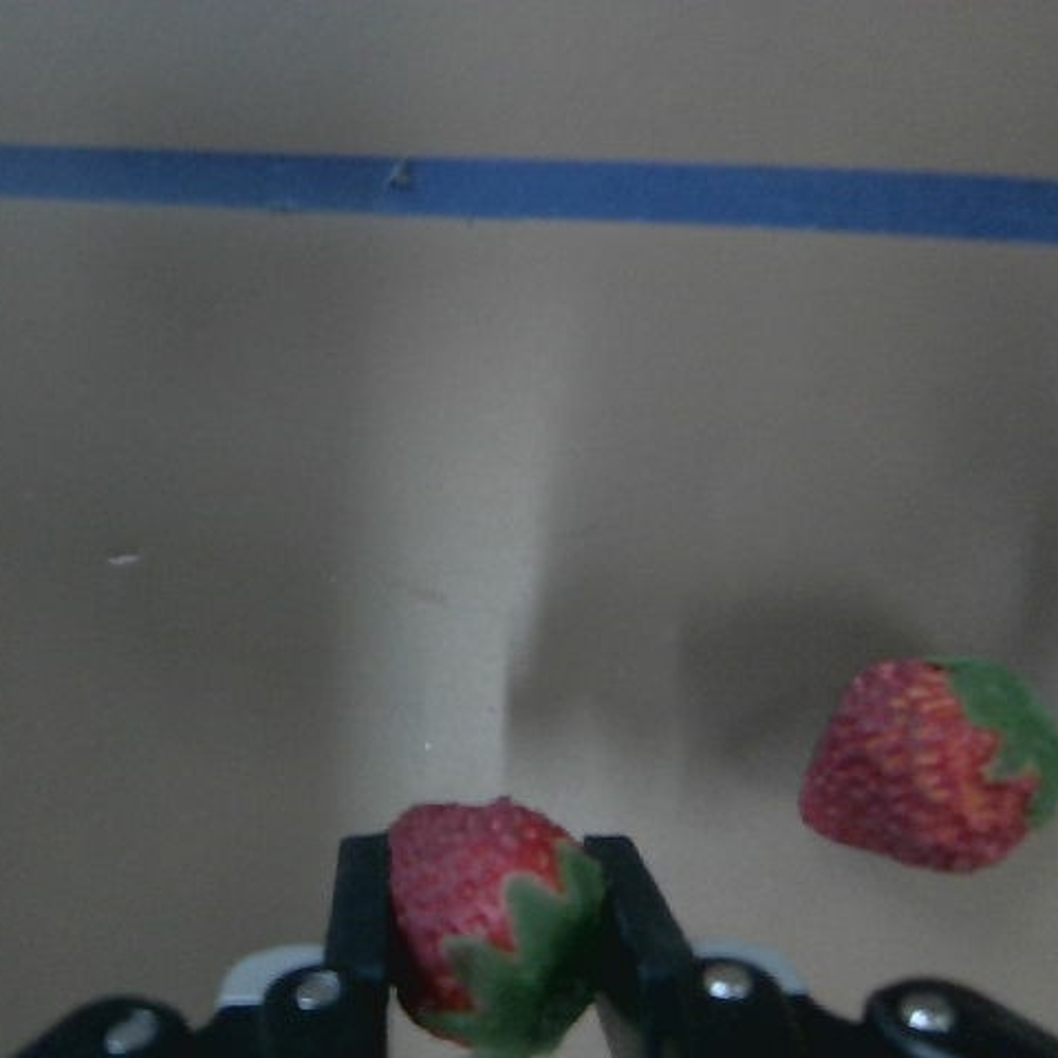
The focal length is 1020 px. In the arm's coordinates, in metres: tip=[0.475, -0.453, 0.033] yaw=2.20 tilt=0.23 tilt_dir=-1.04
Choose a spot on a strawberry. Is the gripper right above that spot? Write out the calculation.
Strawberry: at (940, 761)
Spot straight below the gripper: (488, 900)
Error right in the picture ≈ 0.065 m
Error up in the picture ≈ 0.025 m
Picture right, in the arm's axes = (cos(yaw), sin(yaw)) = (cos(2.20), sin(2.20)) = (-0.589, 0.808)
Picture up, in the arm's axes = (-sin(yaw), cos(yaw)) = (-0.808, -0.589)
Move = error right × picture right + error up × picture up = 0.065 × (-0.589, 0.808) + 0.025 × (-0.808, -0.589) = (-0.058, 0.038) m
Target = tip + move = (0.475, -0.453) + (-0.058, 0.038) = (0.417, -0.415) m
Distance to move = √((-0.058)² + 0.038²) = 0.069 m
Lined up (within 0.02 m)? 0.069 ≥ 0.02, so no
